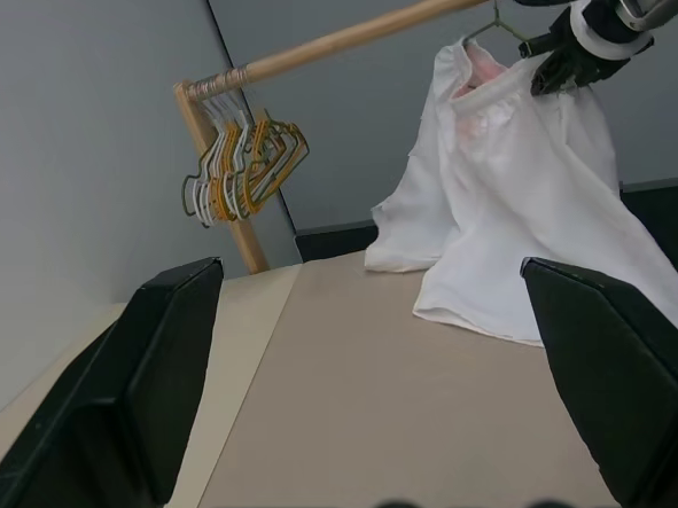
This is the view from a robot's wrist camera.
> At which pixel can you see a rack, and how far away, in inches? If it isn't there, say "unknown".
column 341, row 41, 24.5 inches
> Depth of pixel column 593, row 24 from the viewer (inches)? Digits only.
15.4
